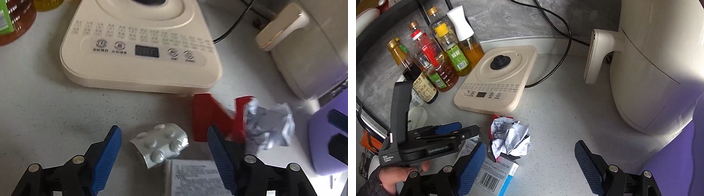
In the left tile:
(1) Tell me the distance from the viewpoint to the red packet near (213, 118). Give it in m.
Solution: 0.147 m
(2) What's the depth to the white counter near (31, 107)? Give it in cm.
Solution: 11.7 cm
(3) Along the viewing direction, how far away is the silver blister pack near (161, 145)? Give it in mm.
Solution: 122 mm
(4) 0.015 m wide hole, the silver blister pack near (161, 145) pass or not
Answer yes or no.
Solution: no
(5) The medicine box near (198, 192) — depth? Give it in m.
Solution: 0.110 m
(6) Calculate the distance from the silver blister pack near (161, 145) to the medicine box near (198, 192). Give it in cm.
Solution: 5.1 cm
